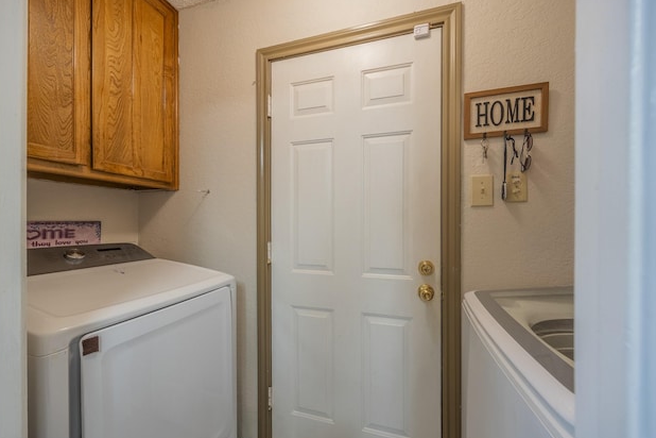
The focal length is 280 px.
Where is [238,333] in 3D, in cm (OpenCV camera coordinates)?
(-48, 62, 148)

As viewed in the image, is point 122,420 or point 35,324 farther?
point 122,420

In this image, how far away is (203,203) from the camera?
1.58 metres

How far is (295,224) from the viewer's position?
4.62ft

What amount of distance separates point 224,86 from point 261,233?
0.84 meters

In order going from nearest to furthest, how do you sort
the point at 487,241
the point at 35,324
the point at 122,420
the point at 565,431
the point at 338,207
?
the point at 565,431 → the point at 35,324 → the point at 122,420 → the point at 487,241 → the point at 338,207

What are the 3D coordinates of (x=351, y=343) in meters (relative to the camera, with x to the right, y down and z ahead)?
(0.11, 0.59, 1.30)

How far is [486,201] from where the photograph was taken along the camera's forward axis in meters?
1.12

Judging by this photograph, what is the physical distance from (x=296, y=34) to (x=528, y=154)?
1.20 meters

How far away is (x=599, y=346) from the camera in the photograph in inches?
8.6

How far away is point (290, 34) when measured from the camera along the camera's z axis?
1.41 metres

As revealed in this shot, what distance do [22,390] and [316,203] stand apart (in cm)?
109

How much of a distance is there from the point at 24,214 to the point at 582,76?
707mm

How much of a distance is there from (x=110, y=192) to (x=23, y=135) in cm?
140

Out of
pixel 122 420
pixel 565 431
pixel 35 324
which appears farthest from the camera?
pixel 122 420

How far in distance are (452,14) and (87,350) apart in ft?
5.56

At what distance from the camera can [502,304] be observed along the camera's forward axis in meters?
0.88

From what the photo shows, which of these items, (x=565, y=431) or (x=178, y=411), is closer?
(x=565, y=431)

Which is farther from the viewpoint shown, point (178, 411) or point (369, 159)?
point (369, 159)

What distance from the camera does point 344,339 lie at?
1.31 metres

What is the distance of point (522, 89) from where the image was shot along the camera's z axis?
42.6 inches

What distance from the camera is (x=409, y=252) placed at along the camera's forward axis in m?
1.22

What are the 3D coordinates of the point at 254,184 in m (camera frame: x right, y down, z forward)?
(-0.39, -0.18, 1.47)
